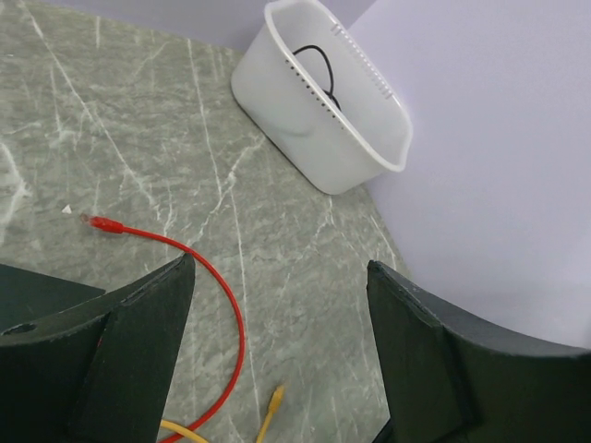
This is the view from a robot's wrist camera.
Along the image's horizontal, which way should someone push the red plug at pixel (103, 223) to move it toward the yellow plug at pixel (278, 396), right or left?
Right
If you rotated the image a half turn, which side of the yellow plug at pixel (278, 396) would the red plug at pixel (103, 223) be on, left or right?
Right
